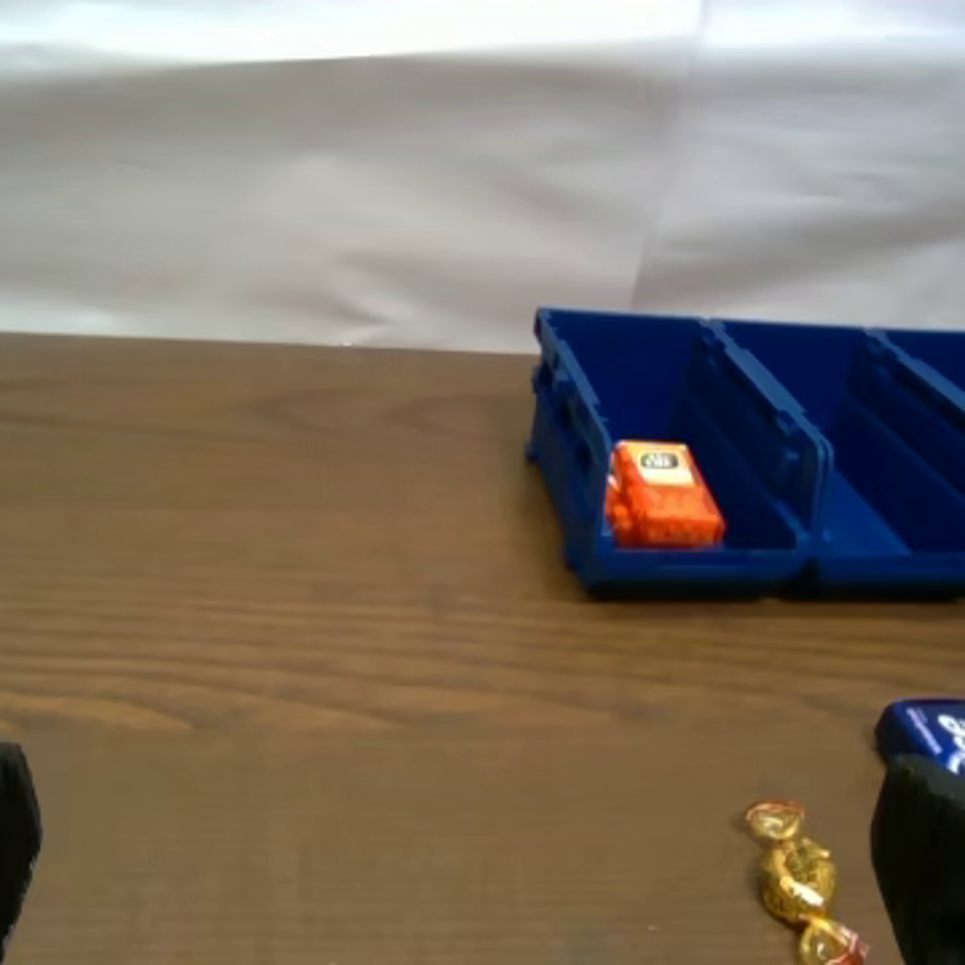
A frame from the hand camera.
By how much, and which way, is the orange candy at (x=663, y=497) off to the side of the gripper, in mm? It's 84 mm to the right.
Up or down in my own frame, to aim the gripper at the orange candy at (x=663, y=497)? It's down.
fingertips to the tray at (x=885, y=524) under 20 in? yes
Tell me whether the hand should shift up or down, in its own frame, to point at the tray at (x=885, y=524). It's down.
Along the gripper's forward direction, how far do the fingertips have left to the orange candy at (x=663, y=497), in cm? Approximately 28.3 cm.
